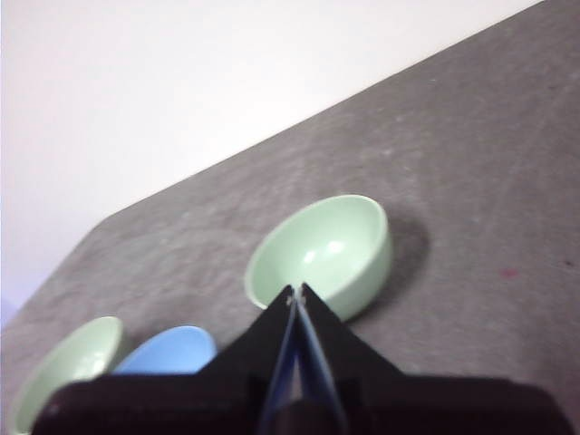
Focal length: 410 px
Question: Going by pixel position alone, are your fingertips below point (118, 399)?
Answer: No.

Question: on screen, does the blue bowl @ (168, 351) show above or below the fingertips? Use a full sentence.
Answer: In the photo, the blue bowl @ (168, 351) is below the fingertips.

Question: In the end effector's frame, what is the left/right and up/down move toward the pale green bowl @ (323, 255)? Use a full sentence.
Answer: It's 2.7 centimeters to the right and 11.3 centimeters down in the gripper's frame.

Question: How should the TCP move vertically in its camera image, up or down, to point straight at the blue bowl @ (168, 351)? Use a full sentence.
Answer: To aim directly at the blue bowl @ (168, 351), the end effector must shift, in its own camera frame, down.

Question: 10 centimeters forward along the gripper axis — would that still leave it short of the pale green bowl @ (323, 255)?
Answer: yes

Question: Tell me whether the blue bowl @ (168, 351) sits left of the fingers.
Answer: yes

